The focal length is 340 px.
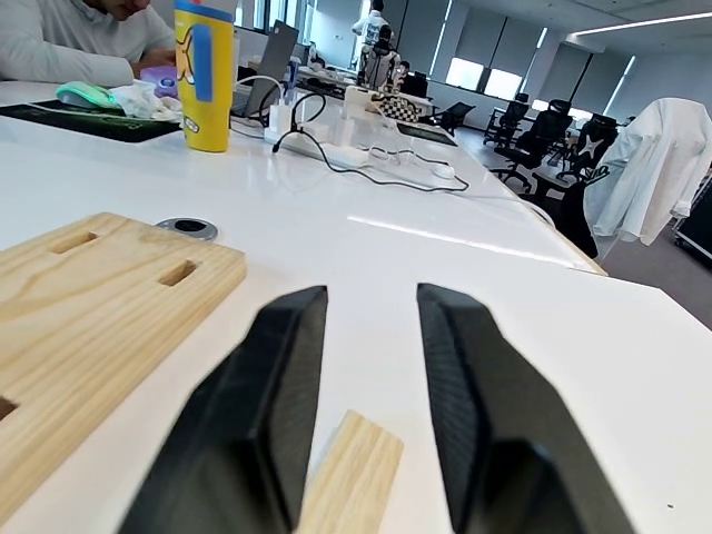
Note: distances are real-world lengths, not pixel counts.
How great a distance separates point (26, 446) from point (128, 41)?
1.39 meters

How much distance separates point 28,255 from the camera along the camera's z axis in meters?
0.23

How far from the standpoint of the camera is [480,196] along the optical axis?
74.1 centimetres

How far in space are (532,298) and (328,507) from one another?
330mm

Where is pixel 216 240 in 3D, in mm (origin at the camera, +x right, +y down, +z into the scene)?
(-149, -42, 343)

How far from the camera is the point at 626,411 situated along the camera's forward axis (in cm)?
26.5

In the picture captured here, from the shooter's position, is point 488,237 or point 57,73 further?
point 57,73

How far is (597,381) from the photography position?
288 millimetres

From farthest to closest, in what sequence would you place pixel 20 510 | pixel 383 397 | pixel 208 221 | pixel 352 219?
pixel 352 219
pixel 208 221
pixel 383 397
pixel 20 510

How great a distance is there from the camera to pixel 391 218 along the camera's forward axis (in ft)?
1.69

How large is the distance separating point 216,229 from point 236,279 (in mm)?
100

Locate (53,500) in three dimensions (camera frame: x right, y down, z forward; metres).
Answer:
(-0.130, 0.092, 0.139)

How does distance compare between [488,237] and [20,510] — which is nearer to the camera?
[20,510]

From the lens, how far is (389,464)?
165mm

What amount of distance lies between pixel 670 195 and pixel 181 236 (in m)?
1.95

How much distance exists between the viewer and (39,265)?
0.725 ft

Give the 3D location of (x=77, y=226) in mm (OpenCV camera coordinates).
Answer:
(-227, -44, 268)

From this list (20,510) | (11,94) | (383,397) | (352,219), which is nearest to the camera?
(20,510)

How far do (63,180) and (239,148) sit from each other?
330 millimetres

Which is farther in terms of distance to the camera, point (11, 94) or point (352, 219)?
point (11, 94)

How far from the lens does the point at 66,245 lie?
0.821 ft

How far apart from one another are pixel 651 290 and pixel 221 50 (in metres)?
0.73

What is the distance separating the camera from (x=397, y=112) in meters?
1.68
